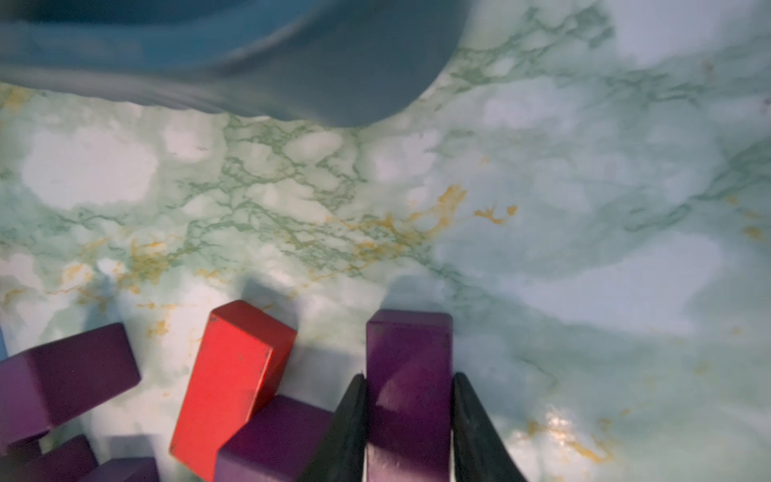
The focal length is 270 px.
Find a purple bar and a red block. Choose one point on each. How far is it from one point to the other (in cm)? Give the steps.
Purple bar: at (408, 347), depth ~ 8.6 cm
Red block: at (233, 376), depth ~ 10.1 cm
Difference across the image ~ 6.8 cm
Depth difference = 10.1 - 8.6 = 1.5 cm
Total distance = sqrt(difference across the image**2 + depth difference**2) = sqrt(6.8**2 + 1.5**2) = 7.0 cm
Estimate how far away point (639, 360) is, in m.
0.09
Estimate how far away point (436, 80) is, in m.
0.10
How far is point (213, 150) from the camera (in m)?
0.12
